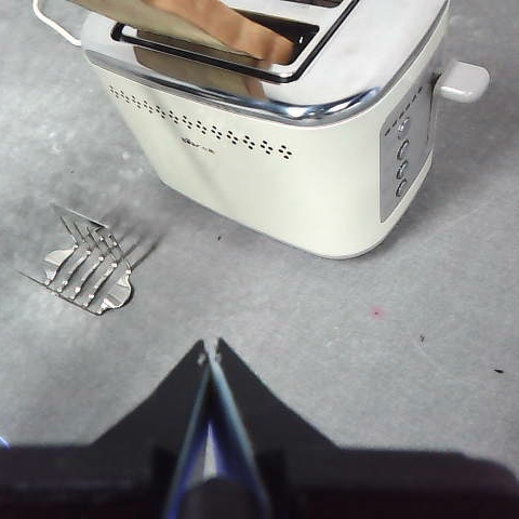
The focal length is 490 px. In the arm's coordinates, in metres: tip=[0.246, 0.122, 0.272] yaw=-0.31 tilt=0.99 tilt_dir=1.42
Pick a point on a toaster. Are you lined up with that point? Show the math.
Toaster: pixel (308, 150)
Spot straight below the gripper: (298, 512)
Error right in the image ≈ 0.036 m
Error up in the image ≈ 0.175 m
Image right, in the arm's axes = (cos(yaw), sin(yaw)) = (cos(-0.31), sin(-0.31)) = (0.952, -0.305)
Image up, in the arm's axes = (-sin(yaw), cos(yaw)) = (0.305, 0.952)
Move = error right * image right + error up * image up = 0.036 * (0.952, -0.305) + 0.175 * (0.305, 0.952) = (0.088, 0.156) m
New position = tip + move = (0.246, 0.122) + (0.088, 0.156) = (0.334, 0.278) m
Length of the move = sqrt(0.088^2 + 0.156^2) = 0.179 m
Lined up (within 0.02 m)? 0.179 >= 0.02, so no
